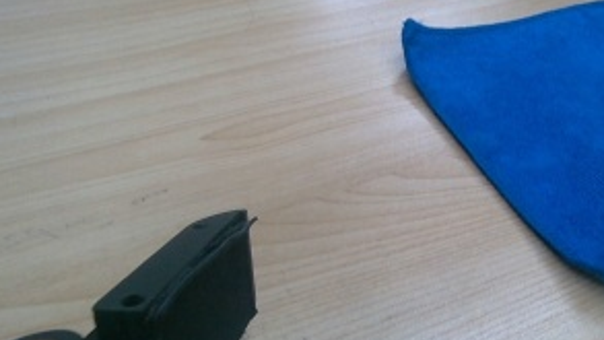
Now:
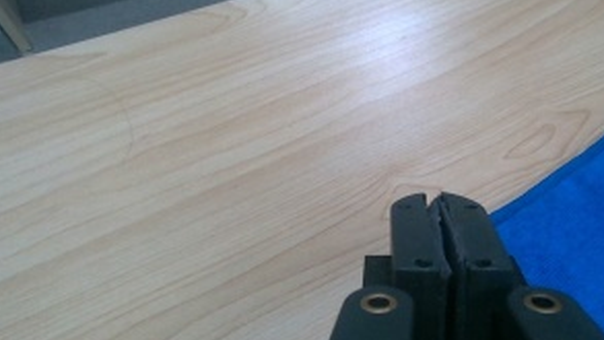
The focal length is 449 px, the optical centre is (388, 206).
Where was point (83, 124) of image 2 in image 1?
[217, 6]
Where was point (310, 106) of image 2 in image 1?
[388, 13]
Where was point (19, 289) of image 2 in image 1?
[176, 90]
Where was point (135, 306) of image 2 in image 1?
[257, 108]
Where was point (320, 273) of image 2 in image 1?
[392, 106]
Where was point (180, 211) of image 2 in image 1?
[289, 61]
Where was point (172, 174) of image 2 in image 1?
[283, 40]
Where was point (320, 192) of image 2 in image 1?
[394, 62]
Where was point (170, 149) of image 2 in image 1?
[281, 26]
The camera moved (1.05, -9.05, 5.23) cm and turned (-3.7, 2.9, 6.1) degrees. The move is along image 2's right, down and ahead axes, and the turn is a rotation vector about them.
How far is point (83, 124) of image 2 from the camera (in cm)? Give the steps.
Same point in image 1: (217, 6)
Lens distortion: small
Without the rotation = (217, 6) rotated by (3.7, -2.9, -6.1) degrees = (161, -13)
Shift in y = -13 − 124 = -137 px
Pixels from centre = -13 − 206 = -219 px
Depth = (focal length × move down − pixels from centre × move ahead) / shift = (449 × (-9.05) − (-219) × 5.23) / (-137) = (-4063.45 − (-1145.37)) / (-137) = -2918.08 / (-137) = 21.3 cm
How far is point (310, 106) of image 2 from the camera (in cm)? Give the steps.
Same point in image 1: (388, 13)
Lens distortion: small
Without the rotation = (388, 13) rotated by (3.7, -2.9, -6.1) degrees = (342, -20)
Shift in y = -20 − 106 = -126 px
Pixels from centre = -20 − 206 = -226 px
Depth = (focal length × move down − pixels from centre × move ahead) / shift = (449 × (-9.05) − (-226) × 5.23) / (-126) = (-4063.45 − (-1181.98)) / (-126) = -2881.47 / (-126) = 22.9 cm
